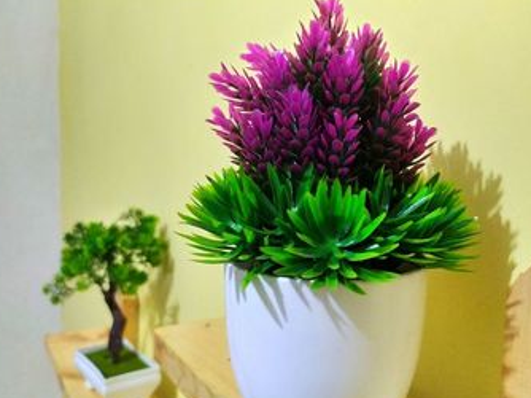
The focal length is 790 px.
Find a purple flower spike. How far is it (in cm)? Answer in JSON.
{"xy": [325, 105], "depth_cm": 33.3}
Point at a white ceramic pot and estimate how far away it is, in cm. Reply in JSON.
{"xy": [121, 382], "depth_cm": 69.8}
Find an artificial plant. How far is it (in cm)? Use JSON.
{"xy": [325, 164], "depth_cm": 33.0}
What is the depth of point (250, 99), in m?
0.342
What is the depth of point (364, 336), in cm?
32.1
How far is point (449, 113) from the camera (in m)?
0.392
